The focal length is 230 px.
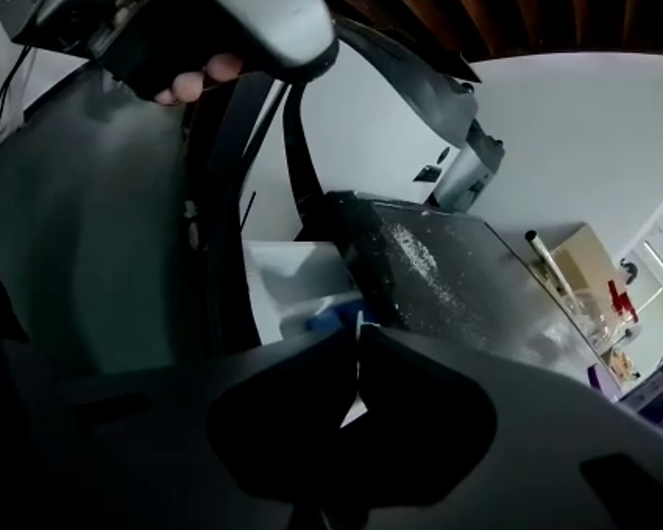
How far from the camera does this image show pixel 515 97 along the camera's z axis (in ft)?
3.16

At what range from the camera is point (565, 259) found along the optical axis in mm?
868

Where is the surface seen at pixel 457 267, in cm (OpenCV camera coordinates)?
(15.8, 0.7, 27.6)

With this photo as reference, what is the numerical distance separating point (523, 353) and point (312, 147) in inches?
20.08

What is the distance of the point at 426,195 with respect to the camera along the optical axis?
694 millimetres

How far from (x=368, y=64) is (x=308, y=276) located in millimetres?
404

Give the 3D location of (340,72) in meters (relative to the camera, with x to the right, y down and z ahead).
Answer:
(0.010, -0.379, 0.373)

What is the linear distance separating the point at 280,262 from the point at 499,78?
1797mm

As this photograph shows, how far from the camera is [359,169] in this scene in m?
0.46

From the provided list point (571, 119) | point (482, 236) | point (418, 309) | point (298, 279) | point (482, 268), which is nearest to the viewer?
point (418, 309)

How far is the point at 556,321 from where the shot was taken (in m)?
0.34

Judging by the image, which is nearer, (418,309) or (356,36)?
(418,309)

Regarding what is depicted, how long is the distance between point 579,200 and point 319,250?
1526 mm

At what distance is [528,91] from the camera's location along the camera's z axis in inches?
35.07

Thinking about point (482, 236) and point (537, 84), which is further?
point (537, 84)

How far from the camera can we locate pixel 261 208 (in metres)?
0.62

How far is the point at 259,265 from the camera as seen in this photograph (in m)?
0.21

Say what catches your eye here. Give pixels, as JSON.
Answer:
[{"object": "drawer", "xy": [278, 286]}]
